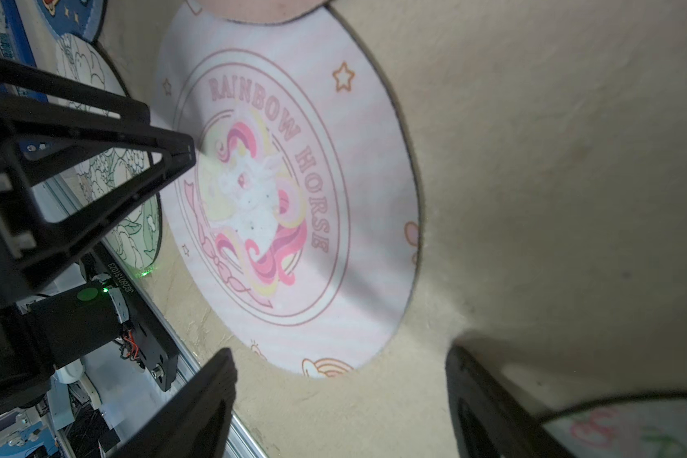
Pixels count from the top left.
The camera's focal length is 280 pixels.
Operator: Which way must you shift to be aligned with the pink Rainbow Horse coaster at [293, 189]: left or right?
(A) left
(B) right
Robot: (A) left
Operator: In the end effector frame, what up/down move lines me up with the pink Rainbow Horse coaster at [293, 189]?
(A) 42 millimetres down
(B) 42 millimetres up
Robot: (B) 42 millimetres up
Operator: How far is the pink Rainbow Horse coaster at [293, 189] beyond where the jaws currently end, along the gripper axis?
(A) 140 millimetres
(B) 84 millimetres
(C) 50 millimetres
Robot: (C) 50 millimetres
